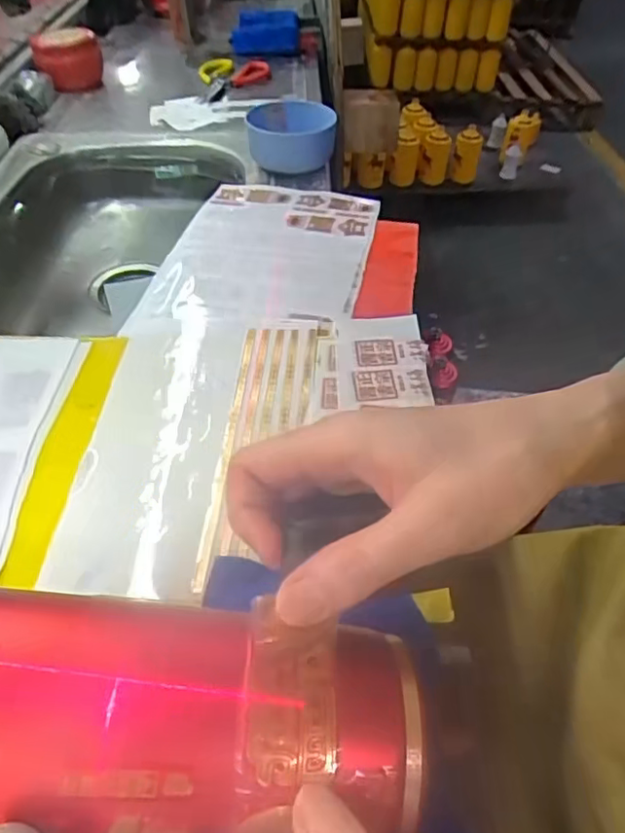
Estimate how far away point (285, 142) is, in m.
0.671
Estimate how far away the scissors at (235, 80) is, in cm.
95.1
